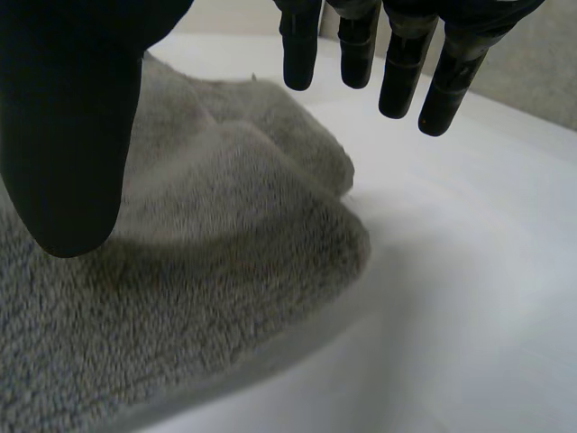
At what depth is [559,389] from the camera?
5.98 inches

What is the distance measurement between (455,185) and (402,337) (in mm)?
175

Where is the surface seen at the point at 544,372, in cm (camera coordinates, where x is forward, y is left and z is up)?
(15.8, -11.6, -7.1)

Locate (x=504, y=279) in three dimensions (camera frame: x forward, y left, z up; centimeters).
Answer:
(20.5, -12.8, -3.8)

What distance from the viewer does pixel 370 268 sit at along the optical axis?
19.6cm

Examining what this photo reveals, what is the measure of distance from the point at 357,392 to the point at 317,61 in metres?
0.561

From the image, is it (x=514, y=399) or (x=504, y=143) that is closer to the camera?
(x=514, y=399)

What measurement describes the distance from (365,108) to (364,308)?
30.5 cm

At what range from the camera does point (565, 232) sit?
260 millimetres

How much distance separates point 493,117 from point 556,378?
43.4 centimetres

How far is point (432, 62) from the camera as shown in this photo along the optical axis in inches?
25.89

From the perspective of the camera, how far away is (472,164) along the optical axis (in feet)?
1.096

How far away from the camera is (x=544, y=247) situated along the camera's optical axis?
0.238 m

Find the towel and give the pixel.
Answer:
[181, 299]

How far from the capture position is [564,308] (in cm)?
19.2

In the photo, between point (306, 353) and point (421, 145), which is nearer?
point (306, 353)

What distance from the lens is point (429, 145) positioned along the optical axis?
355 millimetres
